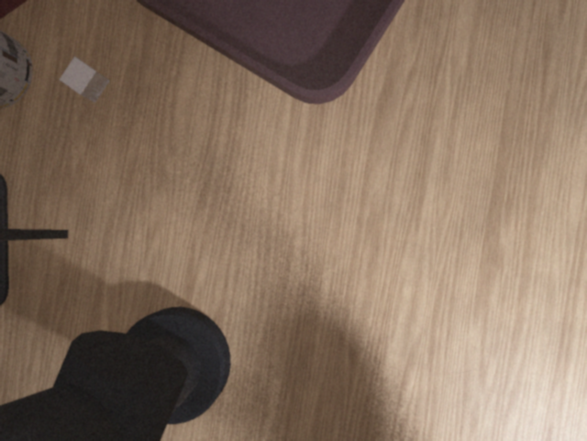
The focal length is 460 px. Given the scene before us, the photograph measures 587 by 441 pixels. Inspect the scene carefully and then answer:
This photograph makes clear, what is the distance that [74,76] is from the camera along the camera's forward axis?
20.26 inches

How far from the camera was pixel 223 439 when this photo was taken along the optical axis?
1.700ft

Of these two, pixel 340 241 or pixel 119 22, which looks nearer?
pixel 340 241

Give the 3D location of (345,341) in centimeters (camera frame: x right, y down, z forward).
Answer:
(5.8, 13.4, 50.8)

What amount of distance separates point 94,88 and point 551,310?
565 millimetres

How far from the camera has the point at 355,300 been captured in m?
0.508

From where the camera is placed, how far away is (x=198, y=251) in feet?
1.730

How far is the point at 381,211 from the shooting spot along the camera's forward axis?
19.99 inches

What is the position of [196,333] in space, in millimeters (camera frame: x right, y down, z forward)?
(-104, 121, 489)

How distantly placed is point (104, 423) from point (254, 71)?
37.6cm

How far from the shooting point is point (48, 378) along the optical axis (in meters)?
0.541

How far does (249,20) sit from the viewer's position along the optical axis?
52.6 centimetres

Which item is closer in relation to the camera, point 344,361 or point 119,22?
point 344,361

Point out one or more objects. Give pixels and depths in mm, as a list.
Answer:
- block (84,80): 513 mm

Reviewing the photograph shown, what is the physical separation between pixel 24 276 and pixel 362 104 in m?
0.448

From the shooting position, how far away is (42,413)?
276 millimetres

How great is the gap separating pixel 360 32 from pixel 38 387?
1.831 ft
